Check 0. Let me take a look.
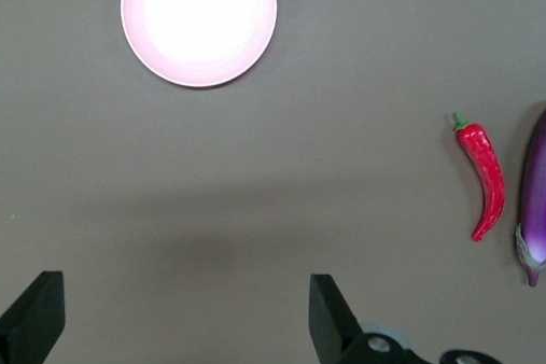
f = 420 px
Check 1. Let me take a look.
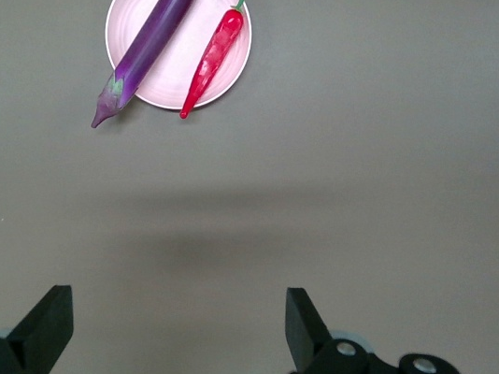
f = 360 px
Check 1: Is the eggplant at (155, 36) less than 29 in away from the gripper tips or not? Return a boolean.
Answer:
true
